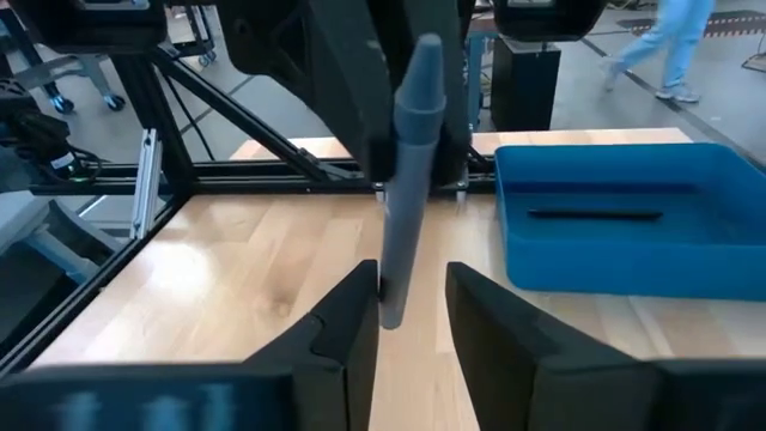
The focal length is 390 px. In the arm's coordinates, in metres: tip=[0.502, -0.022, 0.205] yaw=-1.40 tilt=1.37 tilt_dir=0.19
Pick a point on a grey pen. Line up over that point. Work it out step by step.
Grey pen: at (407, 168)
Going straight down, the gripper lands at: (420, 278)
Error right in the picture ≈ -0.002 m
Error up in the picture ≈ -0.017 m (measured in the arm's xy plane; from this camera angle, the point appears above the landing spot)
Picture right, in the arm's axes = (cos(yaw), sin(yaw)) = (cos(-1.40), sin(-1.40)) = (0.170, -0.985)
Picture up, in the arm's axes = (-sin(yaw), cos(yaw)) = (0.985, 0.170)
Move = error right * picture right + error up * picture up = -0.002 * (0.170, -0.985) + (-0.017) * (0.985, 0.170) = (-0.017, -0.001) m
Goal = tip + move = (0.502, -0.022) + (-0.017, -0.001) = (0.485, -0.023) m
Length of the move = sqrt((-0.017)^2 + (-0.001)^2) = 0.017 m
Lined up already (within 0.02 m)? 0.017 < 0.02, so yes
